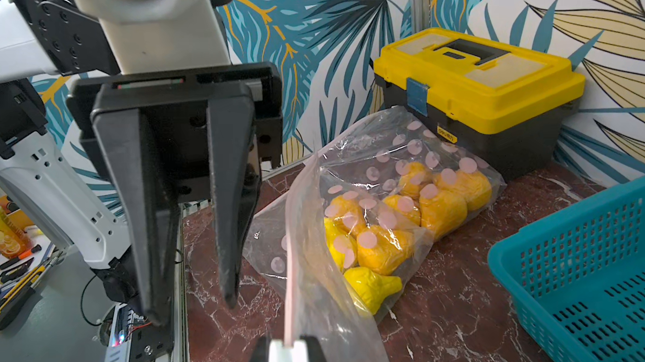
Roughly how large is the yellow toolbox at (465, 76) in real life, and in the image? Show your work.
Physical size ≈ 34.6 cm
Edge pixels: (403, 39), (558, 132)
Apparent size = sqrt((558 - 403)^2 + (132 - 39)^2) = 181 px
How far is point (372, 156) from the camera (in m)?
0.604
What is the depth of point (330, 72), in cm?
79.3
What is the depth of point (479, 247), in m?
0.485
